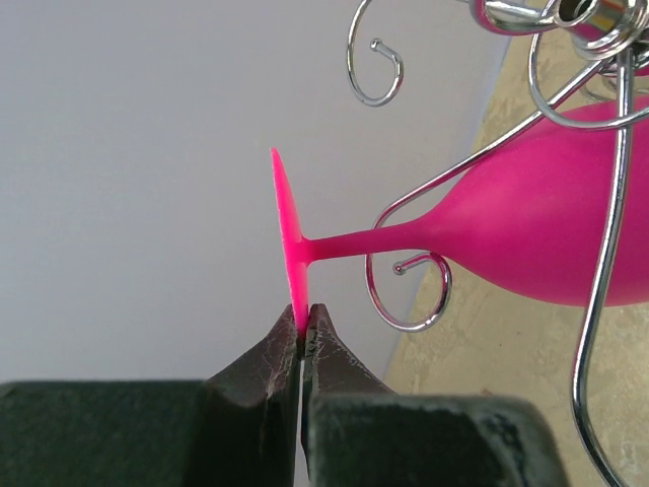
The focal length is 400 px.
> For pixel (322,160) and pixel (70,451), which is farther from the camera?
My answer is pixel (322,160).
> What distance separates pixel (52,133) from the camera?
It's roughly 38.6 centimetres from the lens.
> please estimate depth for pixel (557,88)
45.5 centimetres.
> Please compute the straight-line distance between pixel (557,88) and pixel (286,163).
About 33.1 centimetres, straight-line.
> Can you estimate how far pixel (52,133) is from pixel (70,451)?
Looks like 45.6 centimetres.
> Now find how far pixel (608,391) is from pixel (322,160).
That's roughly 40.4 centimetres.
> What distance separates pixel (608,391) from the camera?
Depth: 39.6 centimetres.
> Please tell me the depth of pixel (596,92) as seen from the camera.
41.3 centimetres or so.
